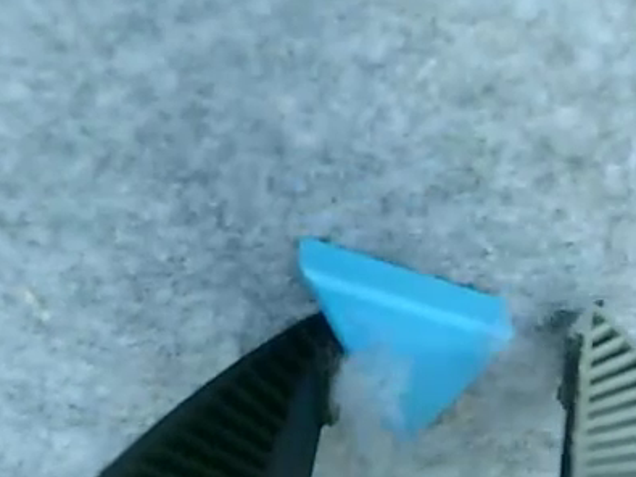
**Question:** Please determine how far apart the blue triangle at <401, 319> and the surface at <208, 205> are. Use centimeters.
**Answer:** Just about 3.2 centimeters.

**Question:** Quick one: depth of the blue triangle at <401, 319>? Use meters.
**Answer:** I'd say 0.104 meters.

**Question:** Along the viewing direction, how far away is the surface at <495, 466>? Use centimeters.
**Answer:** I'd estimate 14.7 centimeters.

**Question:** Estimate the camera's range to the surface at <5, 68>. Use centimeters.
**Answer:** It's roughly 8.6 centimeters from the lens.

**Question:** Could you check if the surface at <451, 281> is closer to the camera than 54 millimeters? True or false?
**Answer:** False.

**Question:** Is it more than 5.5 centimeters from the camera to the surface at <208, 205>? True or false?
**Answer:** True.

